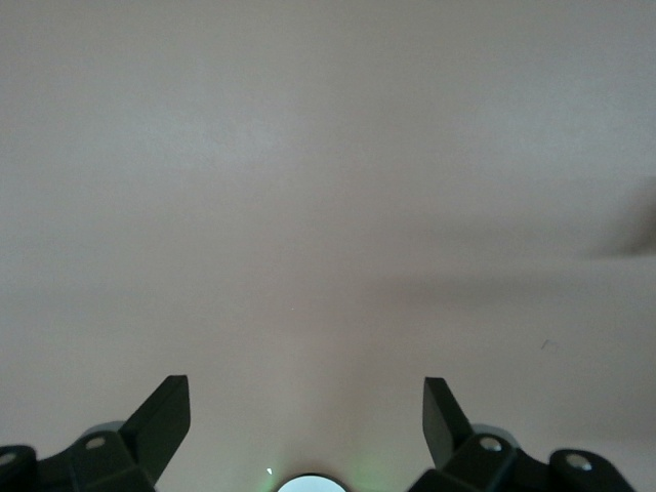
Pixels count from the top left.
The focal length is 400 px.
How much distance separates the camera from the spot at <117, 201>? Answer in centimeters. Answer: 61.0 centimeters
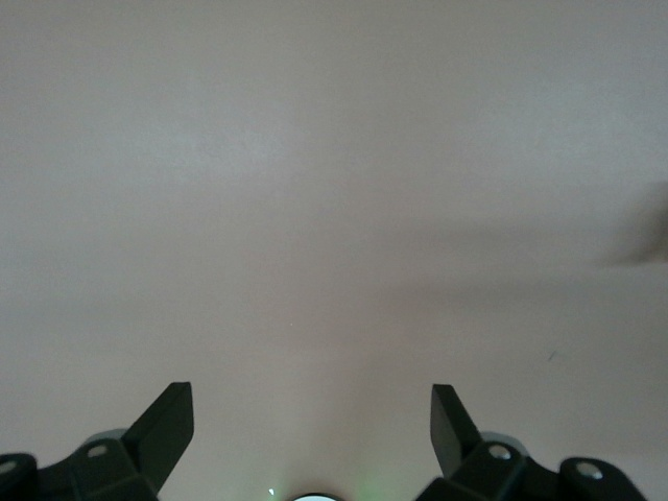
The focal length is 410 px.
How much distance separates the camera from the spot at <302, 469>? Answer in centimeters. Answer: 67.4 centimeters
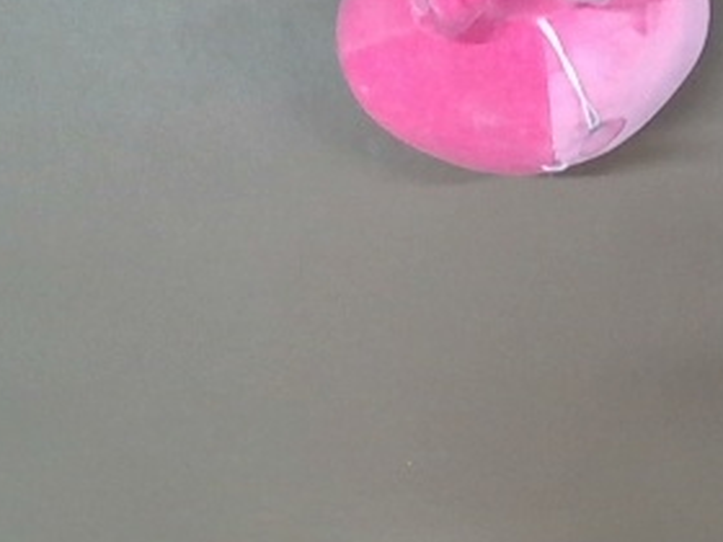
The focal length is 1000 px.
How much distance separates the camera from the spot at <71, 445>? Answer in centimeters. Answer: 67.6 centimeters
